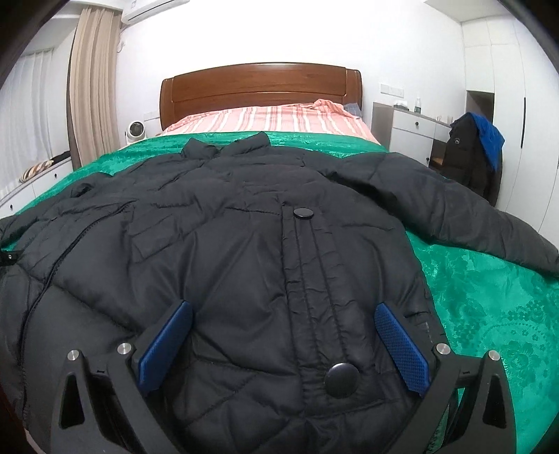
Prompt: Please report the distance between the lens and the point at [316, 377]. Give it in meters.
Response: around 0.07 meters

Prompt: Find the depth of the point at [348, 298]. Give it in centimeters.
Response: around 10 centimeters

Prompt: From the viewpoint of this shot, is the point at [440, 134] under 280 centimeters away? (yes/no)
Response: yes

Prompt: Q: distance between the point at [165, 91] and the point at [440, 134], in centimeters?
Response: around 256 centimeters

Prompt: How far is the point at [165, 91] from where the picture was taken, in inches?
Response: around 59 inches

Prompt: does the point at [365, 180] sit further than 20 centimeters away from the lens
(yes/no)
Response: yes

